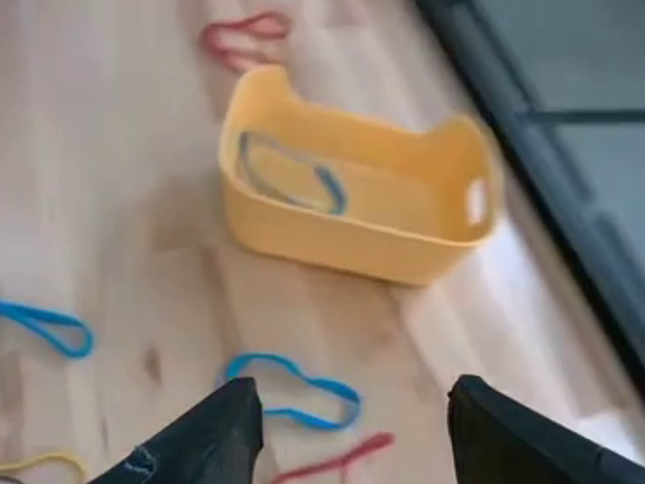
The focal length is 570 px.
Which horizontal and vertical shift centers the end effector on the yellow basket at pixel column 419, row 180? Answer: right 6.2 centimeters / up 0.3 centimeters
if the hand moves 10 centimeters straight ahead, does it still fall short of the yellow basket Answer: yes
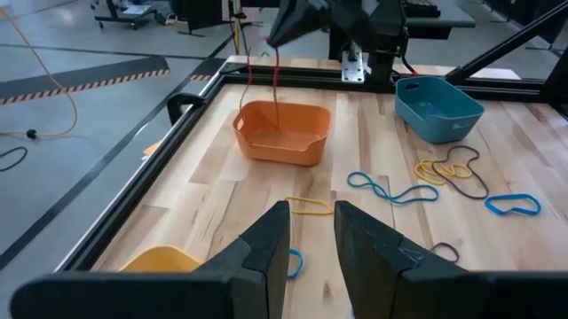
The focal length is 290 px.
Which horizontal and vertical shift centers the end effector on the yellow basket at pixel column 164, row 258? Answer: left 13.6 centimeters / down 13.8 centimeters
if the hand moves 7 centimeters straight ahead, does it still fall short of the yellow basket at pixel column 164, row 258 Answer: yes
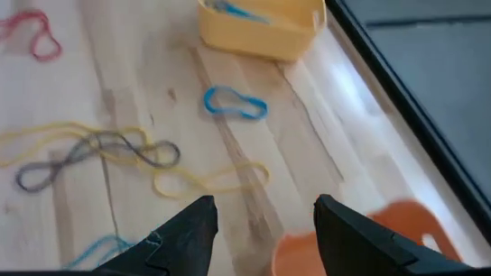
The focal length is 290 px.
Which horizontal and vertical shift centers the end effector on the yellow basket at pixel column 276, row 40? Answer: right 2.9 centimeters / up 6.6 centimeters
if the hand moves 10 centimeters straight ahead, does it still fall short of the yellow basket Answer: yes
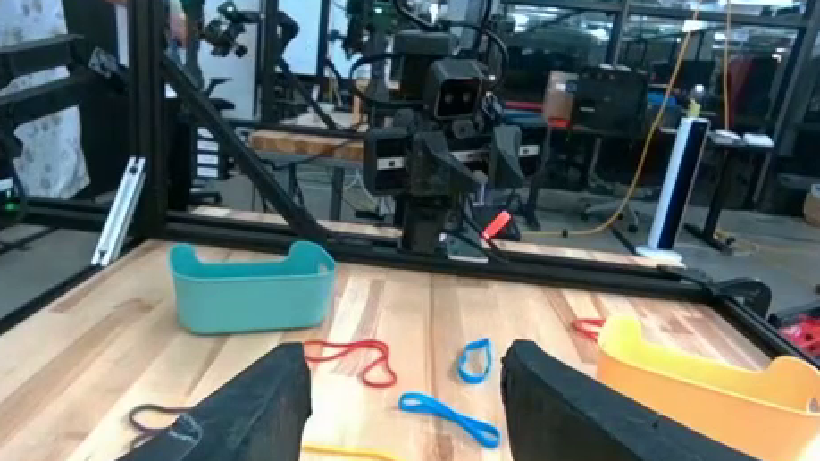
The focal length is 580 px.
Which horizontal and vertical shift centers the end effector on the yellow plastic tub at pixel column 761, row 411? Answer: right 25.9 centimeters / down 16.8 centimeters
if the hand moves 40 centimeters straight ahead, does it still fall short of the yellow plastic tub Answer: no
